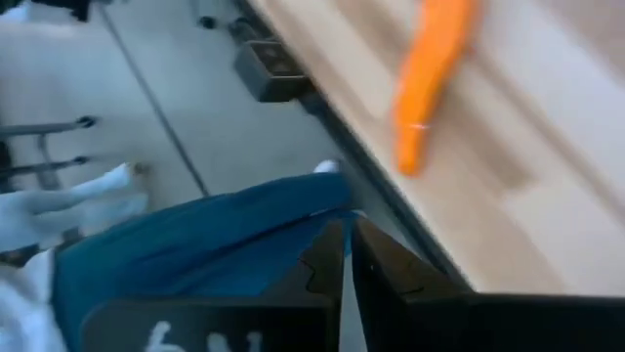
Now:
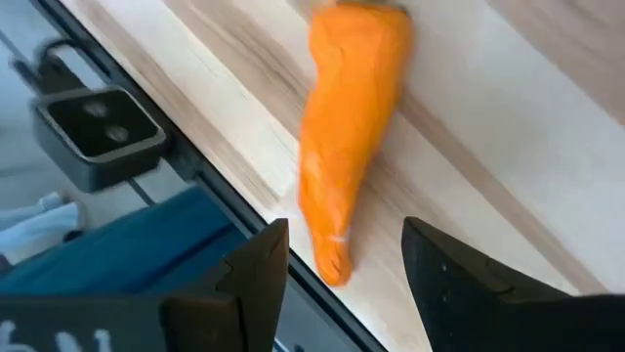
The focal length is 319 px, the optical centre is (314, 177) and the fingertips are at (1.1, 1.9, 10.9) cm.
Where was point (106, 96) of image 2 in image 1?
[276, 46]
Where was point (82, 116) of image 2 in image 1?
[265, 54]
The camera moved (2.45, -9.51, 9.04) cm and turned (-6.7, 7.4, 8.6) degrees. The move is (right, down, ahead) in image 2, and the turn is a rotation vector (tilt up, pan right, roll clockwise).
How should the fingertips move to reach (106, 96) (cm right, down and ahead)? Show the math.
In image 1: (276, 46)
Lens distortion: small
With the camera's turn undone = (276, 46) rotated by (6.7, -7.4, -8.6) degrees = (206, 7)
Shift in x = 206 - 106 = 100 px
Pixels from centre = 206 - 314 = -108 px
Depth = (focal length * move right - pixels from centre * move ahead) / shift = (319 * 2.45 - (-108) * 9.04) / 100 = (781.55 - (-976.32)) / 100 = 1757.87 / 100 = 17.6 cm
Right of the camera = (x - centre x) * depth / focal length = (106 - 314) * 17.6 / 319 = -11.5 cm
Down from the camera = (y - centre y) * depth / focal length = (96 - 177) * 17.6 / 319 = -4.5 cm
From the fingertips = (right, down, depth) - fingertips = (-11.5, -4.5, 17.6) - (1.1, 1.9, 10.9) = (-12.6, -6.4, 6.7) cm
Is that point where the fingertips would close? no
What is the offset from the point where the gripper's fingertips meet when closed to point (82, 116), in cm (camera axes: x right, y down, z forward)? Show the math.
In image 1: (265, 54)
Lens distortion: small
With the camera's turn undone = (265, 54) rotated by (6.7, -7.4, -8.6) degrees = (195, 17)
Shift in x = 195 - 82 = 113 px
Pixels from centre = 195 - 314 = -119 px
Depth = (focal length * move right - pixels from centre * move ahead) / shift = (319 * 2.45 - (-119) * 9.04) / 113 = (781.55 - (-1075.76)) / 113 = 1857.31 / 113 = 16.4 cm
Right of the camera: about -12.1 cm
Down from the camera: about -3.2 cm
From the fingertips = (right, down, depth) - fingertips = (-12.1, -3.2, 16.4) - (1.1, 1.9, 10.9) = (-13.2, -5.1, 5.5) cm
Is that point where the fingertips would close? no
